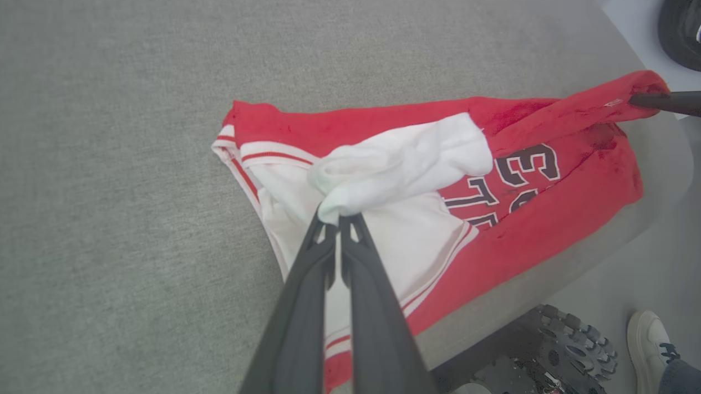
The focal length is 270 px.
The camera's distance to the spot at pixel column 609, row 137 comes out to 303 mm.
Looking through the camera, the spot at pixel column 565, row 147 is about 288 mm away.
The distance between the lens and the spot at pixel column 162, row 249 is 166 mm.
